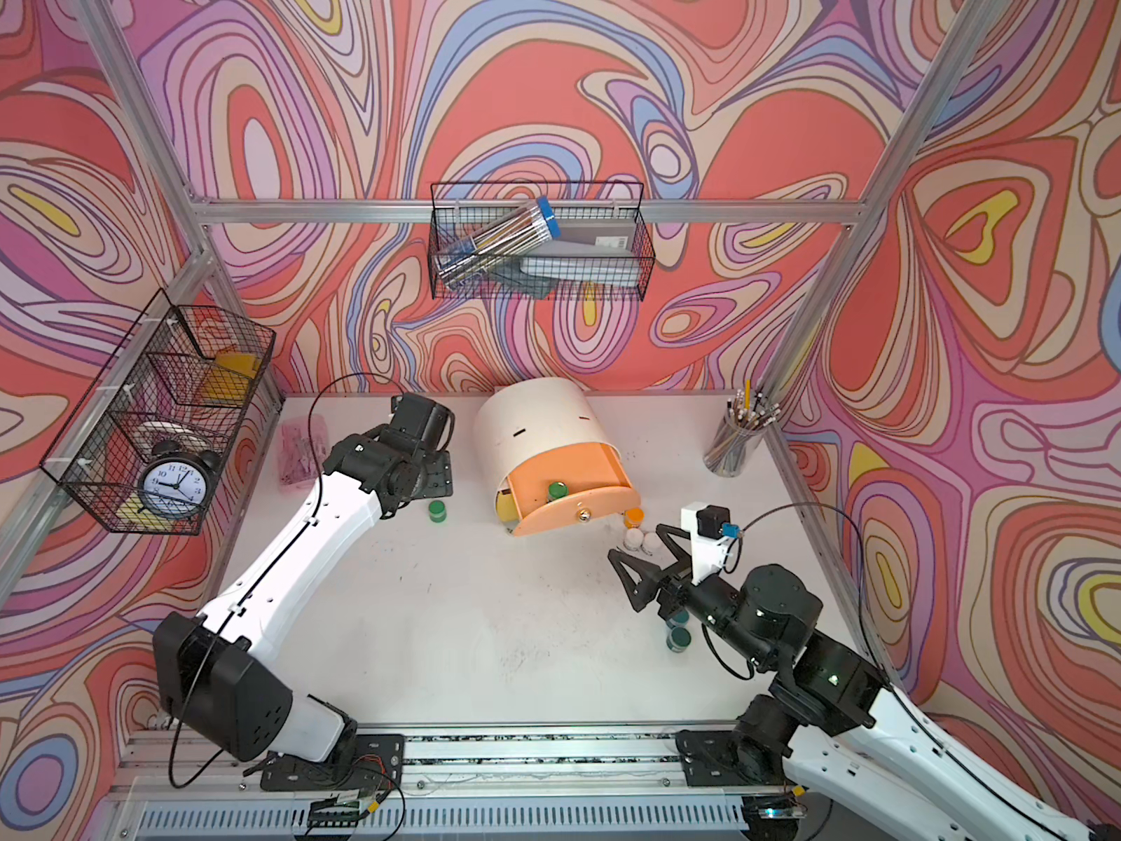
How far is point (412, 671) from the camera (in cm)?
85.8
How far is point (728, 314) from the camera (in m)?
1.11
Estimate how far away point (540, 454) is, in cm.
80.4
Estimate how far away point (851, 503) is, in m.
0.97
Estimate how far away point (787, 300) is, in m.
1.08
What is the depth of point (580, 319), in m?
1.11
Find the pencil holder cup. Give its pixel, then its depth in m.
(747, 415), 0.965 m
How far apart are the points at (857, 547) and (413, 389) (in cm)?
98.5
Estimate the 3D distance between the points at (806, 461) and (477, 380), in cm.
75.8
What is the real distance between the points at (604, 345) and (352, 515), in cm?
83.1
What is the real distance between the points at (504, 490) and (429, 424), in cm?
26.6
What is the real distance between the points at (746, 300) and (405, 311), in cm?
72.1
